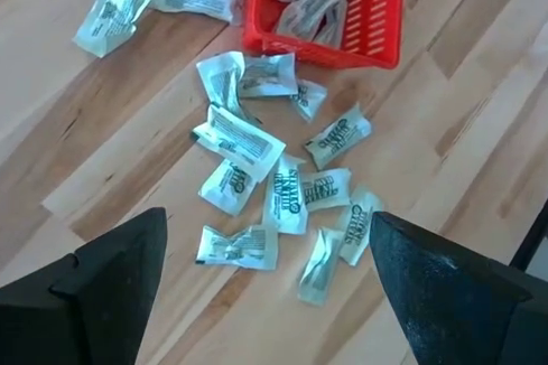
1. If the camera turned away from the red perforated plastic basket near (381, 49) by mistake, from which edge of the view would the red perforated plastic basket near (381, 49) leave, right or left?
[A] left
[B] right
B
2. Which side of centre, left or right, is the only one the part of the red perforated plastic basket near (381, 49) is absent from?
[A] left
[B] right
A
